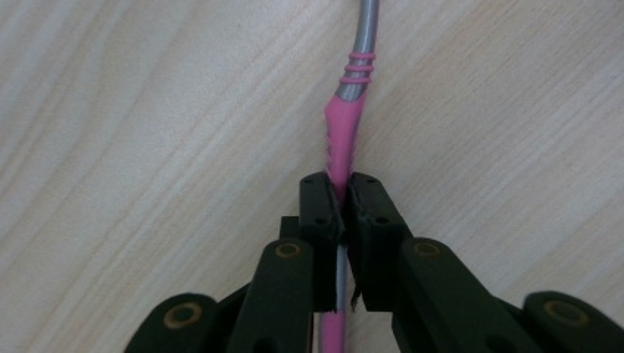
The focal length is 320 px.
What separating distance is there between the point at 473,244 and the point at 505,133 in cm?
4.2

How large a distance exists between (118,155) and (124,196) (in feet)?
0.050

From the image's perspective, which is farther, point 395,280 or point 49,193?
point 49,193

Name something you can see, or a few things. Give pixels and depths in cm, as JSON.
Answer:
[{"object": "toothbrush", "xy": [342, 144], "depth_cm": 9.5}]

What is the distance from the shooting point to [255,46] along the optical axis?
106 millimetres

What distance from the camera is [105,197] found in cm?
11.6

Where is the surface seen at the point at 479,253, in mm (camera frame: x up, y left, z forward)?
(-29, -62, 117)

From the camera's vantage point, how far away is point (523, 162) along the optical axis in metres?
0.111

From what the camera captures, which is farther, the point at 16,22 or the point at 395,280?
the point at 16,22

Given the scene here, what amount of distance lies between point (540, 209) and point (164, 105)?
138 mm

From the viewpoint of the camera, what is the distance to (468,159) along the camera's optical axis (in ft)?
0.365

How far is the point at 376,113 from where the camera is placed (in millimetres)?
109

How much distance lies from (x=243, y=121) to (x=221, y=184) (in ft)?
0.079

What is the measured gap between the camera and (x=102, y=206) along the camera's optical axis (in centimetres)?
11.6

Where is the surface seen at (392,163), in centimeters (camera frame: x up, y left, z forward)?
(0.4, -2.9, 11.2)

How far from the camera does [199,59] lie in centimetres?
10.7

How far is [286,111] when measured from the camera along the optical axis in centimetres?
10.9
